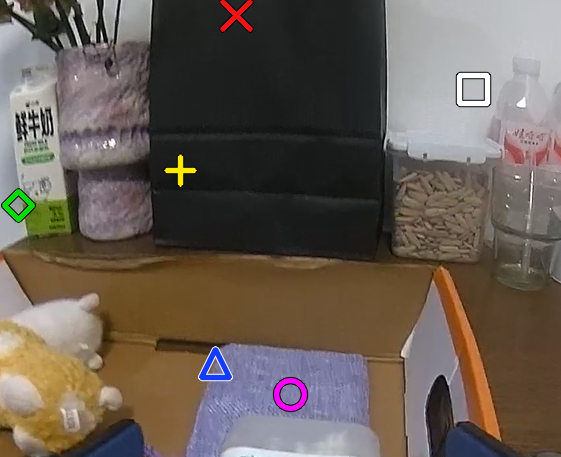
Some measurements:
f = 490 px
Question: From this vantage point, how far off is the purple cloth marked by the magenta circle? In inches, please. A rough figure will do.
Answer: 11 inches

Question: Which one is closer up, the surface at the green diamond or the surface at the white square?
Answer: the surface at the white square

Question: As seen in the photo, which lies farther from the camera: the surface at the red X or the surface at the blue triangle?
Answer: the surface at the red X

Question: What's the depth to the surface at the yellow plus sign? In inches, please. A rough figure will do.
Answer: 21 inches

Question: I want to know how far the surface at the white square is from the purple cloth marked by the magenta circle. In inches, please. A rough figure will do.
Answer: 17 inches

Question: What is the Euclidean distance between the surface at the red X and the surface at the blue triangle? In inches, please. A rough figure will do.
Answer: 14 inches

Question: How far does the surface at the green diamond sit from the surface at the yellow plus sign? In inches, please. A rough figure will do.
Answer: 16 inches

